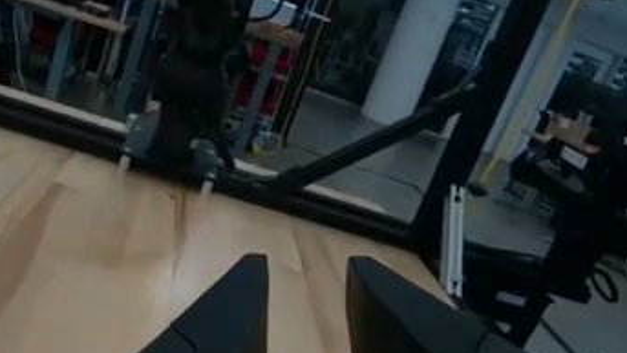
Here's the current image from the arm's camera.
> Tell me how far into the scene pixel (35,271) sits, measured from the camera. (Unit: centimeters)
43.8 cm.
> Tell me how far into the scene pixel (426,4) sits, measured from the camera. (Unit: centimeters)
489.3 cm.
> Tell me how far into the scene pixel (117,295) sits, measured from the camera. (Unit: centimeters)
45.3 cm.
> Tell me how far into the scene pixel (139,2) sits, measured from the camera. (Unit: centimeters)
240.0 cm.
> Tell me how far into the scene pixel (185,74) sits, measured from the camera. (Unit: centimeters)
69.2 cm.
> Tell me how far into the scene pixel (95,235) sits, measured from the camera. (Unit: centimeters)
52.9 cm.
